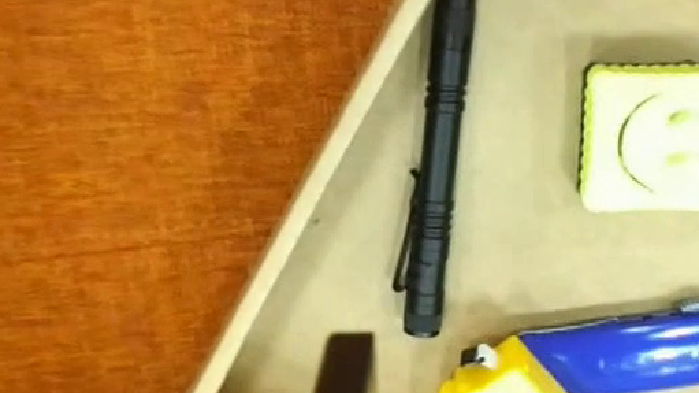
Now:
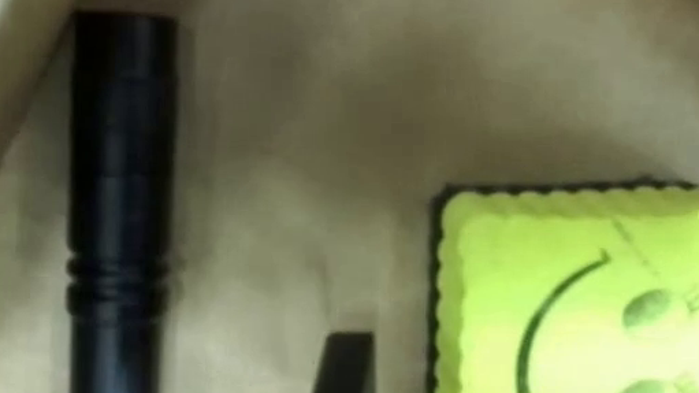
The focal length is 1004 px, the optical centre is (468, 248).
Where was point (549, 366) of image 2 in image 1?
[632, 142]
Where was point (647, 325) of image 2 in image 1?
[678, 125]
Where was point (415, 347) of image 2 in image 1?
[573, 136]
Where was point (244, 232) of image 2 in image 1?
[497, 81]
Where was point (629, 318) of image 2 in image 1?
[670, 122]
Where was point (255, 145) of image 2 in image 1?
[504, 42]
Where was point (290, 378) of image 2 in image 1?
[514, 152]
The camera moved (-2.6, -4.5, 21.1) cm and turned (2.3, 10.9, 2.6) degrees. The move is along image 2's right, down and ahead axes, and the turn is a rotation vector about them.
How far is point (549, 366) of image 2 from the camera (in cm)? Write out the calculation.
Same point in image 1: (632, 142)
Lens distortion: small
With the camera's turn undone = (632, 142) rotated by (-2.3, -10.9, -2.6) degrees = (435, 181)
Parallax in y = 181 - 366 = -185 px
Pixels from centre = 181 - 248 = -67 px
Depth = (focal length * move down - pixels from centre * move ahead) / parallax = (1004 * (-4.5) - (-67) * 21.1) / (-185) = (-4518 - (-1413.7)) / (-185) = -3104.3 / (-185) = 16.8 cm
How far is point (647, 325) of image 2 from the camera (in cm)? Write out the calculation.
Same point in image 1: (678, 125)
Lens distortion: small
With the camera's turn undone = (678, 125) rotated by (-2.3, -10.9, -2.6) degrees = (479, 163)
Parallax in x = 479 - 647 = -168 px
Pixels from centre = 479 - 468 = 11 px
Depth = (focal length * move right - pixels from centre * move ahead) / parallax = (1004 * (-2.6) - 11 * 21.1) / (-168) = (-2610.4 - 232.1) / (-168) = -2842.5 / (-168) = 16.9 cm
